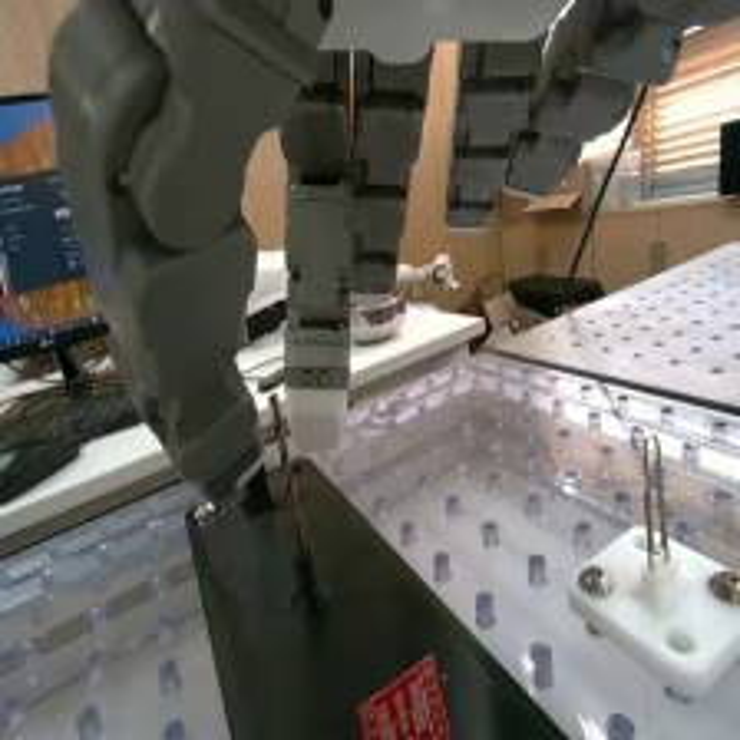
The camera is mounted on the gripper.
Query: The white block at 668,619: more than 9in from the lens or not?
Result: no
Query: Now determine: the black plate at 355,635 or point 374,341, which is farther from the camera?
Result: Farther: point 374,341
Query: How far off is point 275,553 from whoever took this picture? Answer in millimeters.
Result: Around 186mm.
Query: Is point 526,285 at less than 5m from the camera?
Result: yes
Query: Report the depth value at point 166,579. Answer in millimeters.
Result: The camera is 204mm from point 166,579.
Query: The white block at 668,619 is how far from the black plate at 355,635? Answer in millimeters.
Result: 90mm or so.
